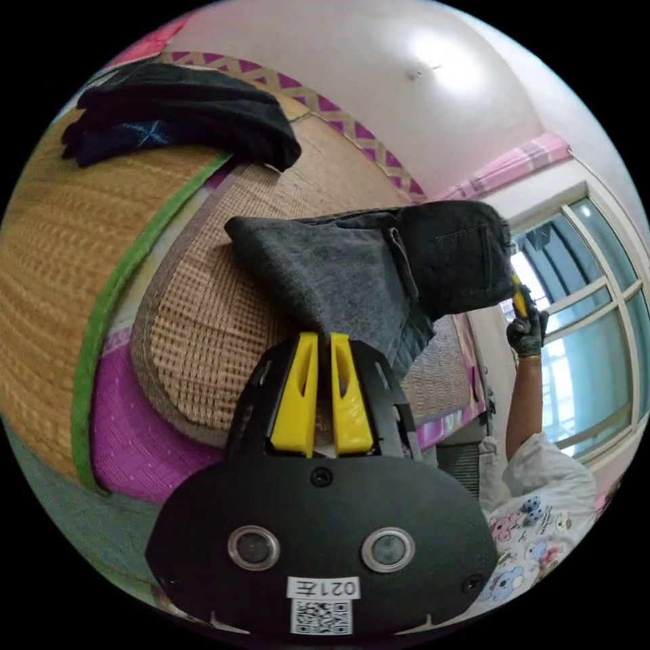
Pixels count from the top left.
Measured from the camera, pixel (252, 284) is 198 millimeters away.
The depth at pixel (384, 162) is 1826 millimeters.
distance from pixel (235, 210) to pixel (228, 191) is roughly 44 millimeters
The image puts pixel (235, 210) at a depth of 214 millimeters.
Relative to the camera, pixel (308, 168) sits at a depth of 432 millimeters.
